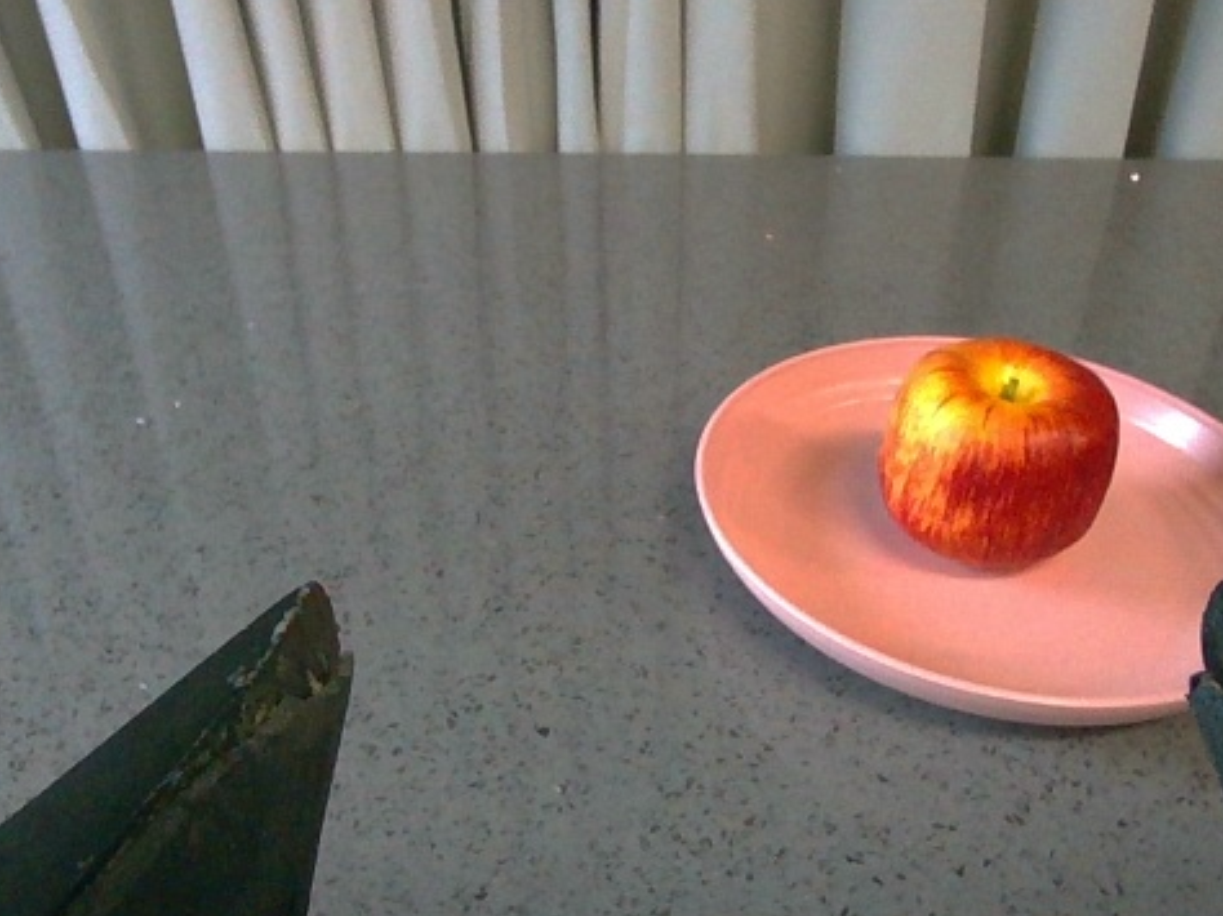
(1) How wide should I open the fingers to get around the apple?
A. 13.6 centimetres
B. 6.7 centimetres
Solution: B. 6.7 centimetres
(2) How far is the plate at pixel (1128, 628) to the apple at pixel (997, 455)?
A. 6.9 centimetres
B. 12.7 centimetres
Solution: A. 6.9 centimetres
